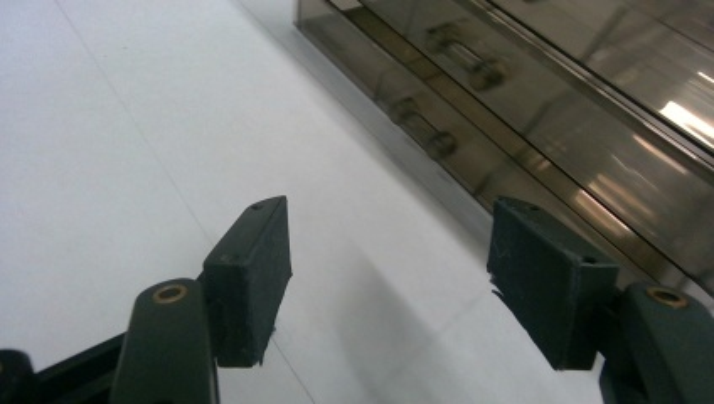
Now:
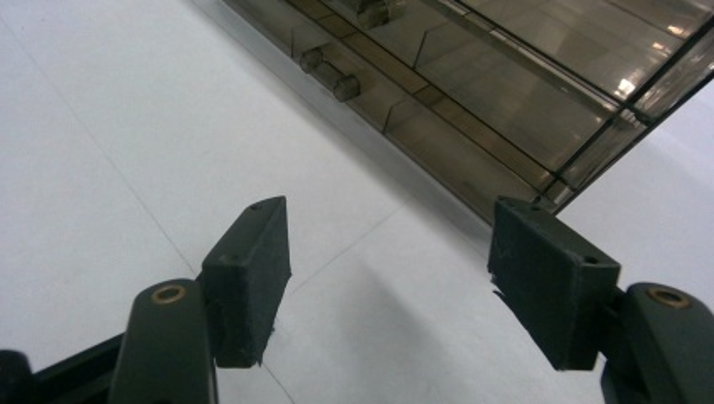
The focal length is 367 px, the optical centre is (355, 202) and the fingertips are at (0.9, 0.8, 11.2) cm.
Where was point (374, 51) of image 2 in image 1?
[476, 110]
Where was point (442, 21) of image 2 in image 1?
[562, 88]
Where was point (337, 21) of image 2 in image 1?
[438, 74]
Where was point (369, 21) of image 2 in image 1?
[482, 82]
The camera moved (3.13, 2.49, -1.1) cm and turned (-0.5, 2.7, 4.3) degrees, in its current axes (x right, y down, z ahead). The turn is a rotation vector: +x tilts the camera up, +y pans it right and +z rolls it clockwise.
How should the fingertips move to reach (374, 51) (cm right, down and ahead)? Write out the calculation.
Match in image 1: (476, 110)
Lens distortion: small
With the camera's turn undone = (476, 110) rotated by (0.5, -2.7, -4.3) degrees = (450, 100)
Parallax in x = 450 − 374 = 76 px
Pixels from centre = 450 − 355 = 95 px
Depth = (focal length × move right − pixels from centre × move ahead) ÷ parallax = (367 × 3.13 − 95 × (-1.1)) ÷ 76 = (1148.71 − (-104.5)) ÷ 76 = 1253.21 ÷ 76 = 16.5 cm
Right of the camera = (x − centre x) × depth ÷ focal length = (374 − 355) × 16.5 ÷ 367 = 0.9 cm
Down from the camera = (y − centre y) × depth ÷ focal length = (51 − 202) × 16.5 ÷ 367 = -6.8 cm
Offset = (right, down, depth) − fingertips = (0.9, -6.8, 16.5) − (0.9, 0.8, 11.2) = (0.0, -7.6, 5.3) cm
Between the fingers? no
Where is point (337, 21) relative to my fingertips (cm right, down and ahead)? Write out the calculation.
Match in image 1: (438, 74)
Lens distortion: small
With the camera's turn undone = (438, 74) rotated by (0.5, -2.7, -4.3) degrees = (410, 66)
Parallax in x = 410 − 337 = 73 px
Pixels from centre = 410 − 355 = 55 px
Depth = (focal length × move right − pixels from centre × move ahead) ÷ parallax = (367 × 3.13 − 55 × (-1.1)) ÷ 73 = (1148.71 − (-60.5)) ÷ 73 = 1209.21 ÷ 73 = 16.6 cm
Right of the camera = (x − centre x) × depth ÷ focal length = (337 − 355) × 16.6 ÷ 367 = -0.8 cm
Down from the camera = (y − centre y) × depth ÷ focal length = (21 − 202) × 16.6 ÷ 367 = -8.2 cm
Offset = (right, down, depth) − fingertips = (-0.8, -8.2, 16.6) − (0.9, 0.8, 11.2) = (-1.7, -9.0, 5.4) cm
Between the fingers? no
